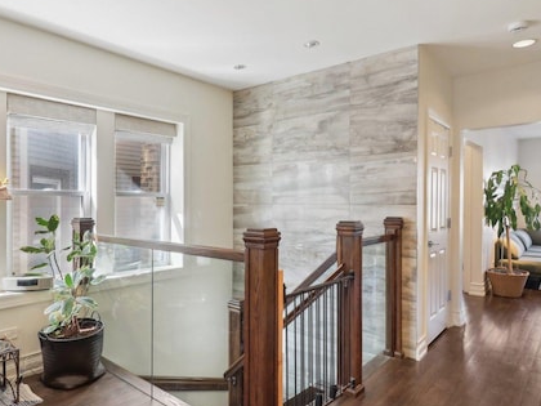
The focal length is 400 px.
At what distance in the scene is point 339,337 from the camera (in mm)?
2828

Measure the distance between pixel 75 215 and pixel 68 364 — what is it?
1281mm

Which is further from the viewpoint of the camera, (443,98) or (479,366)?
(443,98)

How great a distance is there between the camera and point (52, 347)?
2699 millimetres

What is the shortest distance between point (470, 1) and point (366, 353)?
2855mm

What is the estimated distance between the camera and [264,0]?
2682 millimetres

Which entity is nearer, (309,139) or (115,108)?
(115,108)

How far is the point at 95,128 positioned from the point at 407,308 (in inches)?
124

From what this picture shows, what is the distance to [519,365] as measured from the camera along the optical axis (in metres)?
3.38

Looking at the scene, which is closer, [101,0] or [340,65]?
[101,0]

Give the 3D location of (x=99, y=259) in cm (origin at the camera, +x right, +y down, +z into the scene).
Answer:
(-145, 48, 322)

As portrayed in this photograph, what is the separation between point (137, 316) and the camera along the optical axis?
3.07m

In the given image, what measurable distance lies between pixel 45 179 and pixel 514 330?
4.75 meters

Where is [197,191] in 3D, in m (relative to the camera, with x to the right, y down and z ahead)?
(-0.82, -0.13, 4.35)

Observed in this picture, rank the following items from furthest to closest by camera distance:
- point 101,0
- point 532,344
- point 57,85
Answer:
point 532,344, point 57,85, point 101,0

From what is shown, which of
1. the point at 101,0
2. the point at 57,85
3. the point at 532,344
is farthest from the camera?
the point at 532,344

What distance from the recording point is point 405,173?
3.53 meters

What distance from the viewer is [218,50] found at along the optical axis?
11.6ft

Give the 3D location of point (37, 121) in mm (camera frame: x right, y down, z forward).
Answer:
(-1903, -664, 3091)

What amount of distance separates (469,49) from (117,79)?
311cm

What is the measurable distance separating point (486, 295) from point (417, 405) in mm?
3700

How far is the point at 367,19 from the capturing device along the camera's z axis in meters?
3.01

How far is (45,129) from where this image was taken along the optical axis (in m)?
3.17
